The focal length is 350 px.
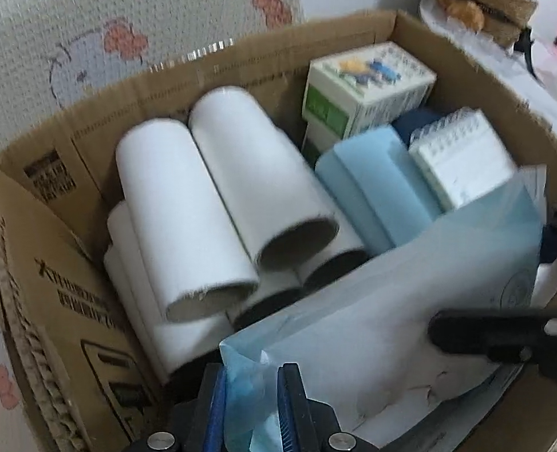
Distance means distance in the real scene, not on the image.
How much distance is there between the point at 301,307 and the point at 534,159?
0.645 feet

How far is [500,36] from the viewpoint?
0.514 metres

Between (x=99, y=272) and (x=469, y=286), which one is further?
(x=99, y=272)

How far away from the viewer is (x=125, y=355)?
0.169m

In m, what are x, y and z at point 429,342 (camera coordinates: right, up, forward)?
(0.061, -0.044, 0.125)

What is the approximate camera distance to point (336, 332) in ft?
0.409

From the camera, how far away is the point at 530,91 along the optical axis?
46.5 centimetres

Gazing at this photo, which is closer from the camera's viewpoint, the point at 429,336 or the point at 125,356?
the point at 429,336

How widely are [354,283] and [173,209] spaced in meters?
0.084

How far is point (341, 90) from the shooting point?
0.203 m

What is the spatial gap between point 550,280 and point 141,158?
10.31 inches

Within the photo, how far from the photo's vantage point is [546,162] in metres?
0.186

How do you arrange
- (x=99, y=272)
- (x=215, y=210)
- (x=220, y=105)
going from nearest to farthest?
(x=215, y=210), (x=220, y=105), (x=99, y=272)

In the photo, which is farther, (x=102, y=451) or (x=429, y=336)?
(x=429, y=336)

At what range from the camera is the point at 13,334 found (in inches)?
3.58

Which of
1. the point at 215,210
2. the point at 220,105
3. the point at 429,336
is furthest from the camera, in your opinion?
the point at 220,105

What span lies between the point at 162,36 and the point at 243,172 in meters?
0.249

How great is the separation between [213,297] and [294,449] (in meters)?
0.097

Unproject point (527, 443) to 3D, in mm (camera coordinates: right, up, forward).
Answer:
(102, -80, 94)

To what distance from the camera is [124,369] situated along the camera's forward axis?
6.09 inches

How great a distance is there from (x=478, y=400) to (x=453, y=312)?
7.6cm

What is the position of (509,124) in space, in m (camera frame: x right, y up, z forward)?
(0.159, 0.077, 0.200)

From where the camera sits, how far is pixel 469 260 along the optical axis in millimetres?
121
